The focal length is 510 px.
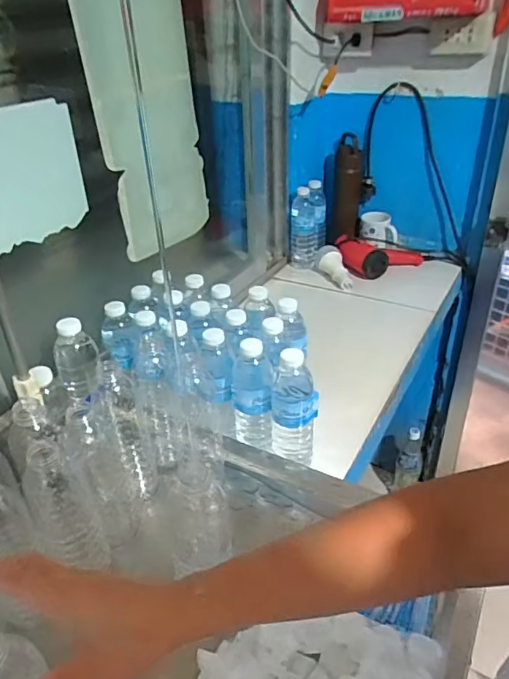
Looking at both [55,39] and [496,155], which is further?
[496,155]

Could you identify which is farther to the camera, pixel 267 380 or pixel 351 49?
pixel 351 49

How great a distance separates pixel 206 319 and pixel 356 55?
79.0cm

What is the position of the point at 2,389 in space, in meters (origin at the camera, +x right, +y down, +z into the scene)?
(-0.343, 0.068, 0.693)

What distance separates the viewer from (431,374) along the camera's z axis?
5.096 ft

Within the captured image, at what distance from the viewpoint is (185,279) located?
88.2 centimetres

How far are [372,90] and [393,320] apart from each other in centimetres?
58.8

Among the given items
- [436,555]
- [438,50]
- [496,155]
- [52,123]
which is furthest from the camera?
[496,155]

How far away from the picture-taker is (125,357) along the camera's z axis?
81.9 centimetres

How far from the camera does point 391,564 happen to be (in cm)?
37.8

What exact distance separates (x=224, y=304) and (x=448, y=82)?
0.770 m

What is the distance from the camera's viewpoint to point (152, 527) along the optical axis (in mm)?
698

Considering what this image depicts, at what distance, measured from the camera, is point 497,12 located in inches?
39.99

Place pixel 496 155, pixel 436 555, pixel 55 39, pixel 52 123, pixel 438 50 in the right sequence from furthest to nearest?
pixel 496 155 > pixel 438 50 > pixel 55 39 > pixel 52 123 > pixel 436 555

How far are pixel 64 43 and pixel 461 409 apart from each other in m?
1.506

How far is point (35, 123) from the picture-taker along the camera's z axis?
66.2cm

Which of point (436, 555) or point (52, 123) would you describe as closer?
point (436, 555)

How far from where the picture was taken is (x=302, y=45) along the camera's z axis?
1.151 m

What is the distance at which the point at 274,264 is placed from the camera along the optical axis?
1361mm

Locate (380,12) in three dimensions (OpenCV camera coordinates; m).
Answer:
(0.256, -0.665, 1.061)

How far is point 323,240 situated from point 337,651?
40.09 inches

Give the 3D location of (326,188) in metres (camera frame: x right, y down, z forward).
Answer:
(0.183, -0.382, 1.307)

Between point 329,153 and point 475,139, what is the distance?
1.188 feet
